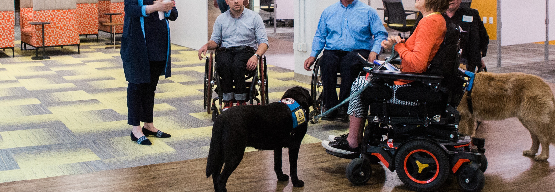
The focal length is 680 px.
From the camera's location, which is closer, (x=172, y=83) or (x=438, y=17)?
(x=438, y=17)

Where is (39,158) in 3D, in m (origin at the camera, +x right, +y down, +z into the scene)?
(-1.51, 0.40, 4.20)

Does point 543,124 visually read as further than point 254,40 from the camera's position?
No

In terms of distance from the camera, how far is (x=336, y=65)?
17.0ft

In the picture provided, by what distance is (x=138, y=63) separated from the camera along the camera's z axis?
14.4ft

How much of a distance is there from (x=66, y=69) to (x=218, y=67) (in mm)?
4176

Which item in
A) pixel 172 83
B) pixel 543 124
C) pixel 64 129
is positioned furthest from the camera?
pixel 172 83

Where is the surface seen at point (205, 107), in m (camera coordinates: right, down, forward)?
(-0.62, 0.10, 5.81)

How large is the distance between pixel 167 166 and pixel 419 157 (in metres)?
1.46

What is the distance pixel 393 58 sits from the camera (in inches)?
164

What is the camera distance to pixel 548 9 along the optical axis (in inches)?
419

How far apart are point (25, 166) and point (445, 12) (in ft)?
9.97

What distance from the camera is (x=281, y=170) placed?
3.68 metres

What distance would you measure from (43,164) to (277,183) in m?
1.47

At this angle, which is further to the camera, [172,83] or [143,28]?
[172,83]

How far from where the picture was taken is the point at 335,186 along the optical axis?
3.69 metres

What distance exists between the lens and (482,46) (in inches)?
222

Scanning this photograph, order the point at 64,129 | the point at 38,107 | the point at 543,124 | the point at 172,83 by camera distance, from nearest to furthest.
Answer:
the point at 543,124, the point at 64,129, the point at 38,107, the point at 172,83

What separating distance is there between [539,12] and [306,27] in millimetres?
4867

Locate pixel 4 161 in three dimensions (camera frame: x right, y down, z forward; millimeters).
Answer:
(-1697, 413, 4105)

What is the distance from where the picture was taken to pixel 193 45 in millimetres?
11133

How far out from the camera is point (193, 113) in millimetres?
5784

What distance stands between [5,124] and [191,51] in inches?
225
